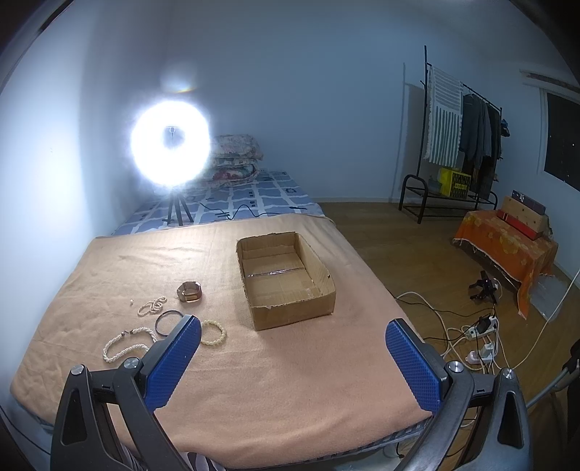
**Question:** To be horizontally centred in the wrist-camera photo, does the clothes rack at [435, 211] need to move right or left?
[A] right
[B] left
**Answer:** [B]

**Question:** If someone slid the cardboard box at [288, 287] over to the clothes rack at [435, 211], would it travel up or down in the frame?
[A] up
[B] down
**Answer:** [A]

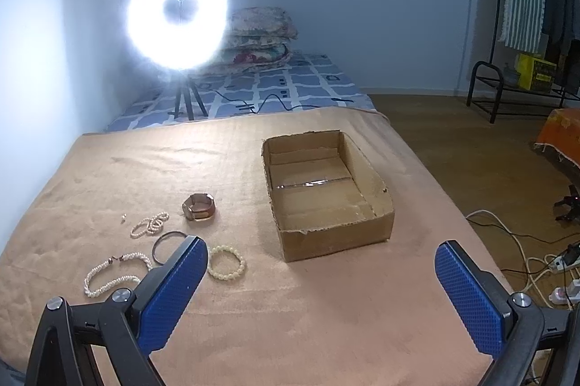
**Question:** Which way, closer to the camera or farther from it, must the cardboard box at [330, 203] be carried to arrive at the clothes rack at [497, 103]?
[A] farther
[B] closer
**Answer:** [A]

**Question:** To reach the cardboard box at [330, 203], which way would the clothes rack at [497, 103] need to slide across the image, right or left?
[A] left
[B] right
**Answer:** [A]

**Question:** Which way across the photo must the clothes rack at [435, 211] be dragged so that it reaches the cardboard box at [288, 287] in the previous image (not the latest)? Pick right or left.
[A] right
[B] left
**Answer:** [B]

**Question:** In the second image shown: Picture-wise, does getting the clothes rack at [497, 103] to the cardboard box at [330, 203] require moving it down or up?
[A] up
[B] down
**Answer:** [B]

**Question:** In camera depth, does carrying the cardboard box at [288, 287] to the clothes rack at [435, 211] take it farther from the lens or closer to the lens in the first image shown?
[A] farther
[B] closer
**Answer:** [A]

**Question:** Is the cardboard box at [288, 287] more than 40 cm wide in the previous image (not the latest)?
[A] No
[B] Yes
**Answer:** [A]

